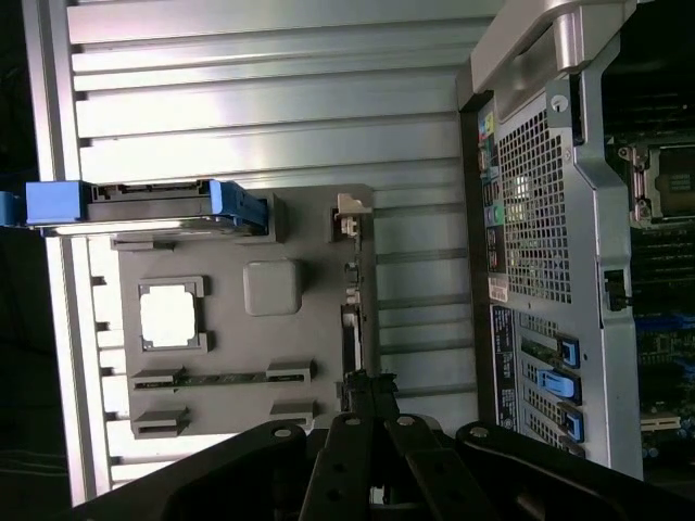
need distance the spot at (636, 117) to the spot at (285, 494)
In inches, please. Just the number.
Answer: 15.6
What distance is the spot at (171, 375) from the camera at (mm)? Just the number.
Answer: 342
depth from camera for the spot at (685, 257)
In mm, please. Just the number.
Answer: 352
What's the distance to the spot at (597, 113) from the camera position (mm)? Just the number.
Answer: 216
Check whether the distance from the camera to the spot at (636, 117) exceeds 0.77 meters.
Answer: No
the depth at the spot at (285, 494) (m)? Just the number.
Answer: 0.098
